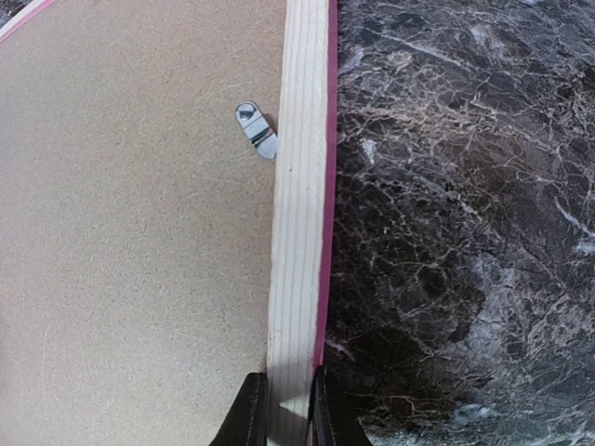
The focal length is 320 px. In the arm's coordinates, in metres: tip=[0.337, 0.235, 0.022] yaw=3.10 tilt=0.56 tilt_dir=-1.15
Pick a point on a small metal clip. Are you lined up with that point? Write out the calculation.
Small metal clip: pixel (258, 132)
Spot straight below the gripper: (295, 376)
Offset right in the picture ≈ -0.011 m
Offset up in the picture ≈ 0.083 m
Picture right, in the arm's axes = (cos(yaw), sin(yaw)) = (cos(3.10), sin(3.10)) = (-0.999, 0.042)
Picture up, in the arm's axes = (-sin(yaw), cos(yaw)) = (-0.042, -0.999)
Move = offset right * picture right + offset up * picture up = -0.011 * (-0.999, 0.042) + 0.083 * (-0.042, -0.999) = (0.008, -0.083) m
Target = tip + move = (0.337, 0.235) + (0.008, -0.083) = (0.345, 0.152) m
Length of the move = sqrt(0.008^2 + (-0.083)^2) = 0.083 m
Lined up (within 0.02 m)? 0.083 >= 0.02, so no
